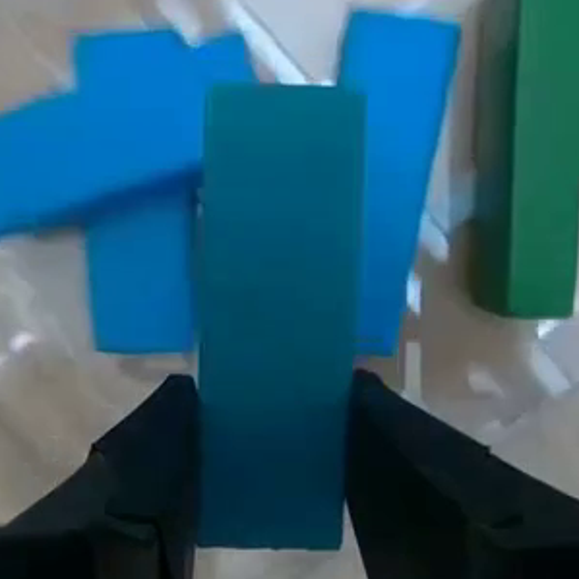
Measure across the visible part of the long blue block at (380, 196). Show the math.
True span ≈ 7.4 cm
Edge pixels: (361, 353), (403, 17)
Apparent span = √((403 − 361)² + (353 − 17)²) = 339 px
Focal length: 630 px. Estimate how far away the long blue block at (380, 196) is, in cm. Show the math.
Depth = focal length × true span ÷ apparent span = 630 × 7.4 ÷ 339 = 13.8 cm
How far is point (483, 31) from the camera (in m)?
0.15
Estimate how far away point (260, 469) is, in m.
0.10
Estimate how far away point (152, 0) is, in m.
0.16
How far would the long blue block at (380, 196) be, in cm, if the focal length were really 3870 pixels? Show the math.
Depth = focal length × true span ÷ apparent span = 3870 × 7.4 ÷ 339 = 84.5 cm
